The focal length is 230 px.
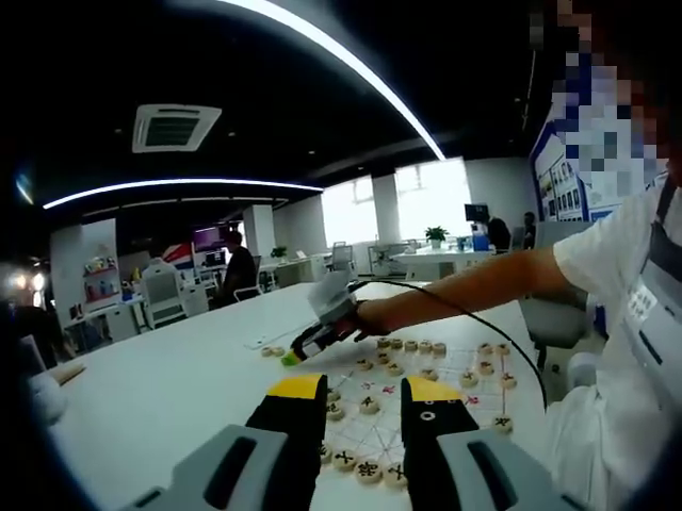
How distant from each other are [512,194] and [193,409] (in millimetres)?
5076

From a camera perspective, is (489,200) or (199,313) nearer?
(199,313)

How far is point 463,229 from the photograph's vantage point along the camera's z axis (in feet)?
13.827

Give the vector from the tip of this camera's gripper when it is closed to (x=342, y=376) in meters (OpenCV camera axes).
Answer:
(-0.023, 0.119, 0.228)

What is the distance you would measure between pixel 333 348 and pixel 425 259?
200.4cm

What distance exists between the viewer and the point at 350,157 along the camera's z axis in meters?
4.332

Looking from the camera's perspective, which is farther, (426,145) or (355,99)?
(426,145)

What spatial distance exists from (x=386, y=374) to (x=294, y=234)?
6621 millimetres

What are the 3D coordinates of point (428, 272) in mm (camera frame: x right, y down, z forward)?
(933, -44, 2852)

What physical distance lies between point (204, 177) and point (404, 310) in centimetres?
437.1

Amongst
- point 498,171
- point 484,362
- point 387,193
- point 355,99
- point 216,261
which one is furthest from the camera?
point 387,193

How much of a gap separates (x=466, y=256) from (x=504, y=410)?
207.5 cm

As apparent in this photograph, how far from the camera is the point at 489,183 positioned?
3761 mm

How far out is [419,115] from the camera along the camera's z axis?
2.722m

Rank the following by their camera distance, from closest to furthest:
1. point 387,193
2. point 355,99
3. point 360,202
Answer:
point 355,99
point 387,193
point 360,202

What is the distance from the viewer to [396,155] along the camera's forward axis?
438.6cm

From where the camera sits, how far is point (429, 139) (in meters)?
3.075

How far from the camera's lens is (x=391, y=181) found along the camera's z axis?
4840 mm

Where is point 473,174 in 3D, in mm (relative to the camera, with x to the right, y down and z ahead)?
(2408, -2105, 3891)

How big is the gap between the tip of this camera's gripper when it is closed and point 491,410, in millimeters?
221

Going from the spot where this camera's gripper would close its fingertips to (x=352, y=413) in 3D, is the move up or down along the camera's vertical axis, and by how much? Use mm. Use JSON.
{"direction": "down", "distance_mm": 131}

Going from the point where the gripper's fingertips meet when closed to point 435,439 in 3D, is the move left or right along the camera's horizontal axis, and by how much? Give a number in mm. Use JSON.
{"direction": "right", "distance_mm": 29}

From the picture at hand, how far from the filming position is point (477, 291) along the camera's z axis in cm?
32.9

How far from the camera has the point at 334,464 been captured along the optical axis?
0.165 metres

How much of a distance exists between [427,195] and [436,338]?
4.636 meters

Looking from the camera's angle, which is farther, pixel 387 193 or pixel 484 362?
pixel 387 193

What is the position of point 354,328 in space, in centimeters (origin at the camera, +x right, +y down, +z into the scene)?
(-0.6, 9.3, 39.0)
